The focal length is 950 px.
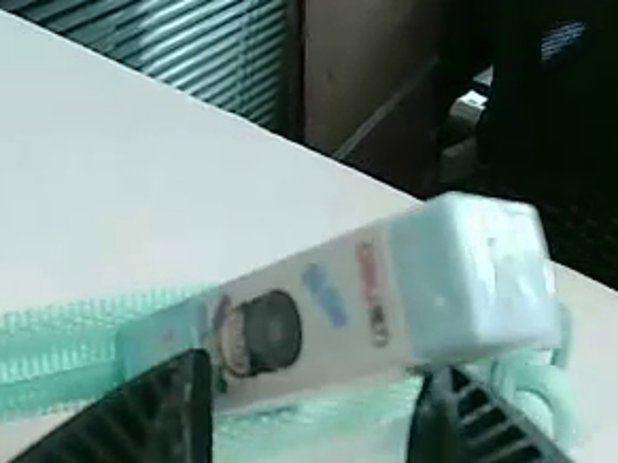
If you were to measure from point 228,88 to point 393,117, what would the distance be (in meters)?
0.455

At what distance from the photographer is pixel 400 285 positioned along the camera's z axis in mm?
124

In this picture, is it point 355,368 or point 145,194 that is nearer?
point 355,368

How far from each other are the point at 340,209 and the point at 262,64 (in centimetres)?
95.2

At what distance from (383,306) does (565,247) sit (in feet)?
2.046

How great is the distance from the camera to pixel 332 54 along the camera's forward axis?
1.511 meters

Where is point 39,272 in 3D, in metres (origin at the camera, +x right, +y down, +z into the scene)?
(-0.134, 0.021, 0.472)

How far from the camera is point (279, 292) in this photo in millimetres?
142

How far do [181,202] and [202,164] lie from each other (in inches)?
1.52

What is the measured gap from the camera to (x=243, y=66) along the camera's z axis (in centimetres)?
141.5

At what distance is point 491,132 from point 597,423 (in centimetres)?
39.3

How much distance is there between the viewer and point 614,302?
0.514 metres

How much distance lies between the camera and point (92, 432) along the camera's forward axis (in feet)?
0.385

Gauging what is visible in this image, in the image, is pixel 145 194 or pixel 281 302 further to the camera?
pixel 145 194

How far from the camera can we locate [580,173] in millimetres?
737

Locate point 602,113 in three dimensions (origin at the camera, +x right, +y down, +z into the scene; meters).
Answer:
(0.207, -0.083, 0.685)

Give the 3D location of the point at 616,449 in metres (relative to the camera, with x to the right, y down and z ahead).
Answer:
(0.138, 0.098, 0.437)

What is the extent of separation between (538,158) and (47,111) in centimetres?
38.7

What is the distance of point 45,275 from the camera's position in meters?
0.472

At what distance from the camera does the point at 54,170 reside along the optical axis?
53.7 centimetres
